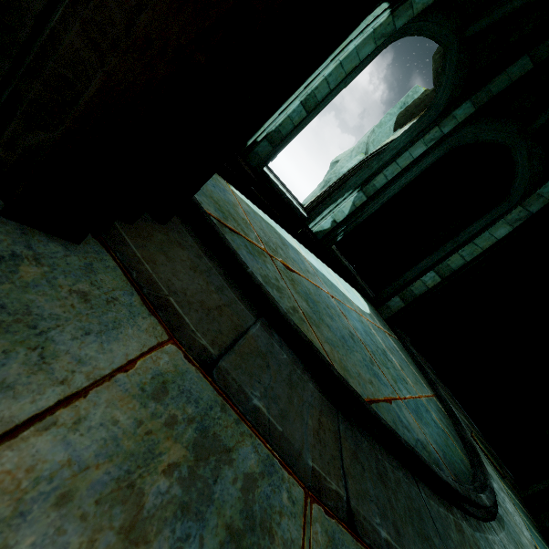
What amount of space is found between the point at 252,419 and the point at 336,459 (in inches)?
21.1

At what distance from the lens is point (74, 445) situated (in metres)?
0.56

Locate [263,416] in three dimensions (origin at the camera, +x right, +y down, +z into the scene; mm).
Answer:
(-41, 525, 1072)

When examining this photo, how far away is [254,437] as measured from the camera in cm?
96

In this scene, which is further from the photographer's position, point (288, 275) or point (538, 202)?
point (538, 202)

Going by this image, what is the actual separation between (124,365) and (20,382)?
0.22m

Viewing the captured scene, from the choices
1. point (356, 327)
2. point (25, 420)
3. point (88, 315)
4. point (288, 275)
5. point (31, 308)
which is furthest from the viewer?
point (356, 327)

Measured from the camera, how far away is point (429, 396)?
17.7 ft

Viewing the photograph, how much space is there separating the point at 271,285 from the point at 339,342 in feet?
3.39

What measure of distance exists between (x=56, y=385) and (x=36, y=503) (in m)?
0.21

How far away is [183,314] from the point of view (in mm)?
1111

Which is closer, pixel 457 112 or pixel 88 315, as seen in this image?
pixel 88 315

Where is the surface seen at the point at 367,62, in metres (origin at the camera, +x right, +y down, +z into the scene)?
(2.39, -5.41, 7.50)

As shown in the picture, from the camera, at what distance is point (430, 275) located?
326 inches

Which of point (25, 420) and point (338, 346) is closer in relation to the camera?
point (25, 420)

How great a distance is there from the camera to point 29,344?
2.05 ft

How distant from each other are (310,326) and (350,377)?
537 mm

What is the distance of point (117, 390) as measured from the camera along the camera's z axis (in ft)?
2.31

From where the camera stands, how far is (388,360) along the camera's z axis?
4.51 meters

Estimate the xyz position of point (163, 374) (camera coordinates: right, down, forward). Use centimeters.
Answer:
(-32, 29, 85)

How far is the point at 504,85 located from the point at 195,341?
33.1 feet

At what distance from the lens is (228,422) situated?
0.92 m

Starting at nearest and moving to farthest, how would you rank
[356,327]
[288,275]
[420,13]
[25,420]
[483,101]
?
1. [25,420]
2. [288,275]
3. [356,327]
4. [420,13]
5. [483,101]
